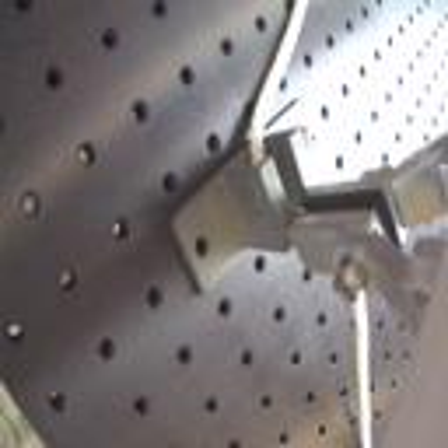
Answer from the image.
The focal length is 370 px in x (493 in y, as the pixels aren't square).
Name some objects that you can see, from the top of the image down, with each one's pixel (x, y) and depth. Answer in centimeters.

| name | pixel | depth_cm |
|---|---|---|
| white cord | [288, 47] | 17.8 |
| perforated metal panel | [113, 113] | 13.2 |
| metal bracket | [243, 208] | 15.5 |

